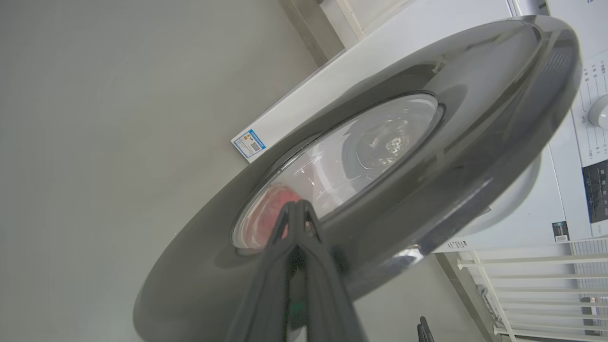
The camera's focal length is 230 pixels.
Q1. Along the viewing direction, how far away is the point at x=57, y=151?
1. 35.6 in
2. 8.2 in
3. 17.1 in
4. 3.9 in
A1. 3. 17.1 in

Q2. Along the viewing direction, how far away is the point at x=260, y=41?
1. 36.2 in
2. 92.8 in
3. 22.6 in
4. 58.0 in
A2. 1. 36.2 in

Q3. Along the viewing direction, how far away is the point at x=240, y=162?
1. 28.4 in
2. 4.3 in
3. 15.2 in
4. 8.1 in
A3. 1. 28.4 in

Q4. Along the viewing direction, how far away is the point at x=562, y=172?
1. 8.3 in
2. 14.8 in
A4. 2. 14.8 in

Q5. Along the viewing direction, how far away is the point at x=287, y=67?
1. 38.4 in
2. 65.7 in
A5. 1. 38.4 in

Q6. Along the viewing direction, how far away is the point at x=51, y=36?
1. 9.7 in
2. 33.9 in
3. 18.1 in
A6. 3. 18.1 in

